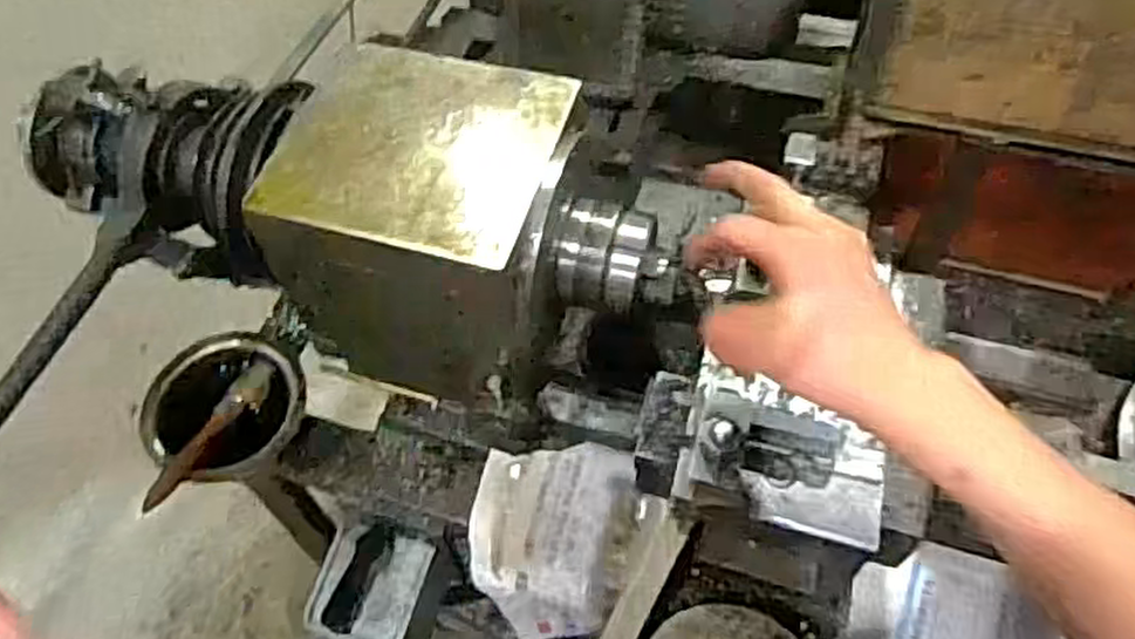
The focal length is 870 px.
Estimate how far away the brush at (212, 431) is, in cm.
71.0
